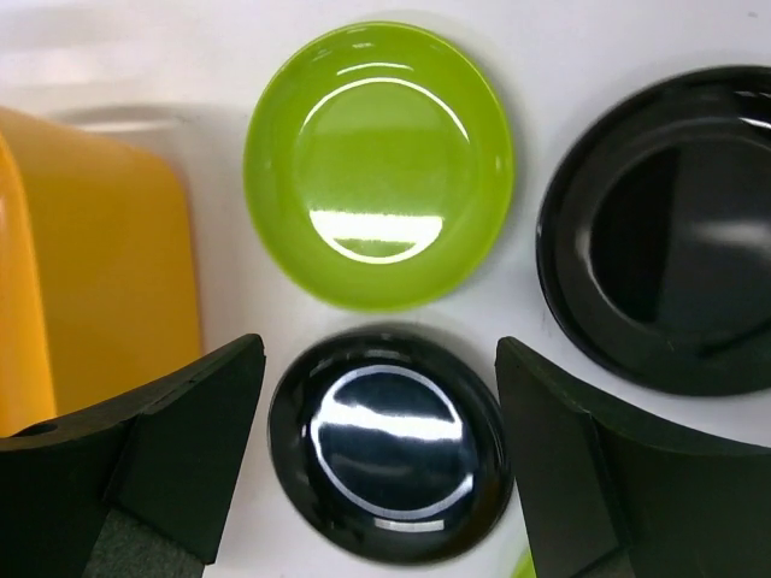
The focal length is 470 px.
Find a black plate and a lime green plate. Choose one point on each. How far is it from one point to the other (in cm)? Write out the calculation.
Black plate: pixel (654, 228), depth ~ 22.5 cm
Lime green plate: pixel (378, 157), depth ~ 26.0 cm
Gap in the image plane ~ 14.0 cm
Depth gap = 26.0 - 22.5 = 3.5 cm
Distance = sqrt(gap in the image plane**2 + depth gap**2) = sqrt(14.0**2 + 3.5**2) = 14.4 cm
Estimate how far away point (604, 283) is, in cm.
23.4
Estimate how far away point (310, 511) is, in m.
0.297
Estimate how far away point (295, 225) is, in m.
0.277
